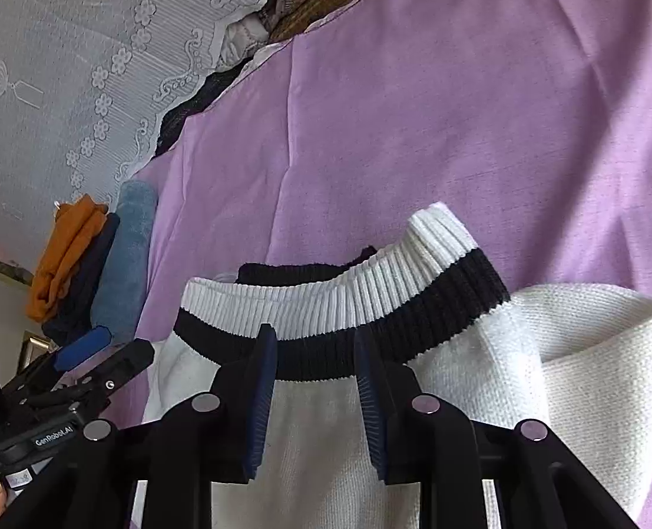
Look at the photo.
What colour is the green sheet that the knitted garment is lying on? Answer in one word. Purple
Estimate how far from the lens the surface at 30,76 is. It's roughly 18.1 inches from the lens.
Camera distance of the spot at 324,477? About 6.3 inches.
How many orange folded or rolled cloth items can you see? There is one orange cloth item.
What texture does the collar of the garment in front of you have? Ribbed knit
